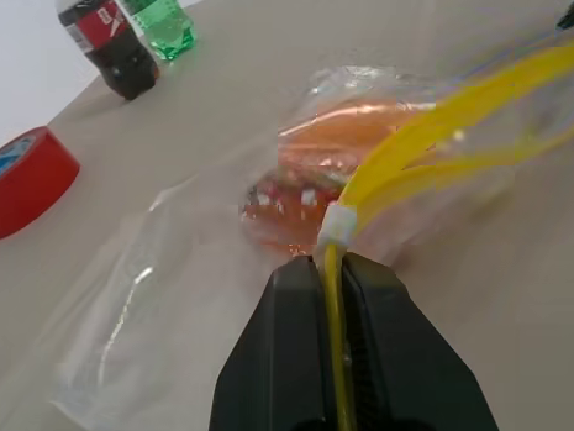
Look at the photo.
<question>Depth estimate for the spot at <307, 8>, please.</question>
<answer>~47.5 centimeters</answer>
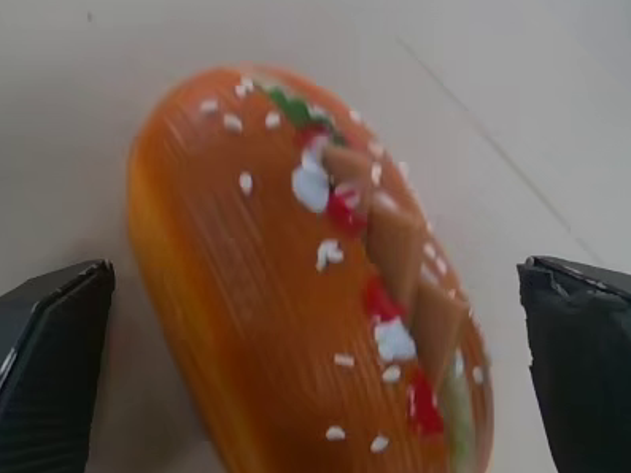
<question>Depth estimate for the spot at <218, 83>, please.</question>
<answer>~9.5 centimeters</answer>
